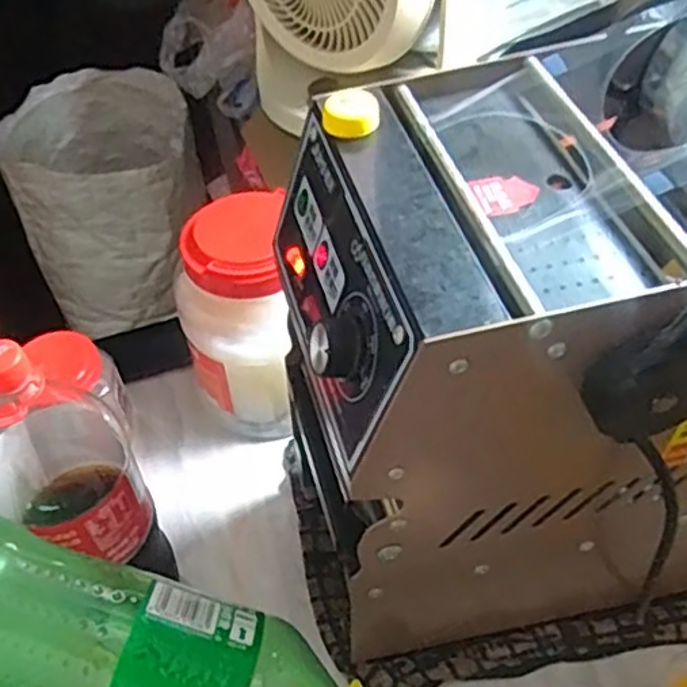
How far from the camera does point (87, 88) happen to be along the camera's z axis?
4.862ft

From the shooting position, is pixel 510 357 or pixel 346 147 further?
pixel 346 147

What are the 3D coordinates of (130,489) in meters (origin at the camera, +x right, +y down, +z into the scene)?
(-0.151, 0.104, 0.522)

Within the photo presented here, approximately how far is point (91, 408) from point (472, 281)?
32.2 centimetres

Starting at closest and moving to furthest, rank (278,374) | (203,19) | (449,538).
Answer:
(449,538)
(278,374)
(203,19)

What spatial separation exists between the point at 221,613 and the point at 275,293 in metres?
0.312

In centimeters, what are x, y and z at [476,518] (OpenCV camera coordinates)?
(8.0, 10.8, 47.0)

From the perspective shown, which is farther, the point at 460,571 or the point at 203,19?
the point at 203,19

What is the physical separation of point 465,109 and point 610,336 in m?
0.170

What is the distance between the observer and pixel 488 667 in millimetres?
618

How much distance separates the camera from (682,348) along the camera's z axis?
0.355m

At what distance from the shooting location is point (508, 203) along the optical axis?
1.398 ft

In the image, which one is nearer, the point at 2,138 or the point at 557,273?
the point at 557,273

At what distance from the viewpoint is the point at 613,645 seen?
63.6 centimetres

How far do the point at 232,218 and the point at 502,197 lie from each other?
32.5cm

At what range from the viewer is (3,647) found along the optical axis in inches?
15.81

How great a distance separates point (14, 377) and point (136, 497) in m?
0.143

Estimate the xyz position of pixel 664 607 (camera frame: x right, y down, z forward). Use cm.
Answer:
(26.0, 21.8, 64.0)

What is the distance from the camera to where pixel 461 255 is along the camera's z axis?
38.0cm

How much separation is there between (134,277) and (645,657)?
103.3 cm

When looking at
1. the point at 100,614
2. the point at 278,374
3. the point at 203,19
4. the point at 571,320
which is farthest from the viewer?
the point at 203,19

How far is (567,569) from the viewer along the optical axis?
25.39 inches

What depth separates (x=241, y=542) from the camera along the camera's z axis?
0.716 m
